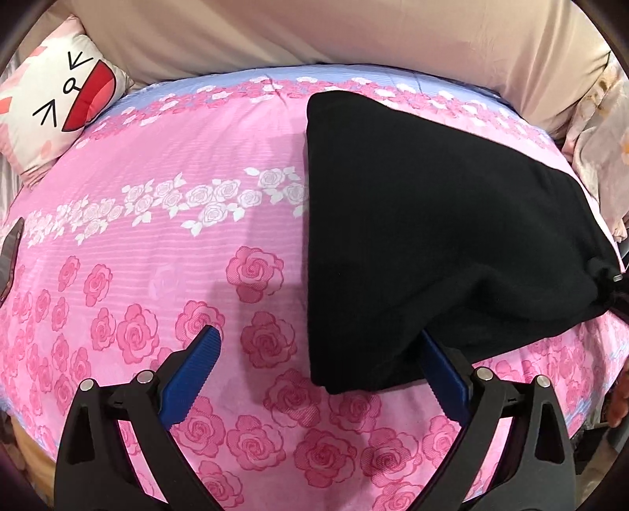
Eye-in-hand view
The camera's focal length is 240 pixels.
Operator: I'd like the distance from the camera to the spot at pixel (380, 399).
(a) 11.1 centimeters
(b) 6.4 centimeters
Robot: (a) 11.1 centimeters
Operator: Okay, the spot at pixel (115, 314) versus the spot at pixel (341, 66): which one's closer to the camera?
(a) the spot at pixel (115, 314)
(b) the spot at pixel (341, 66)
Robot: (a) the spot at pixel (115, 314)
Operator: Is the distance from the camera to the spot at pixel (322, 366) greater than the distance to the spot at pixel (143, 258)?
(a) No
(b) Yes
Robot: (a) No
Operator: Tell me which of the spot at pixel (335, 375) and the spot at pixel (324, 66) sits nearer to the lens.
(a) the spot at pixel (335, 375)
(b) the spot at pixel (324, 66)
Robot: (a) the spot at pixel (335, 375)
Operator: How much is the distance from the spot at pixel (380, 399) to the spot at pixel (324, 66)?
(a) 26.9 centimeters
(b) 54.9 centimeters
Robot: (b) 54.9 centimeters
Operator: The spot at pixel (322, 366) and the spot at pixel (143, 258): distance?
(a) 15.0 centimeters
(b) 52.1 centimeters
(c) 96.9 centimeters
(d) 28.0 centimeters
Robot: (a) 15.0 centimeters
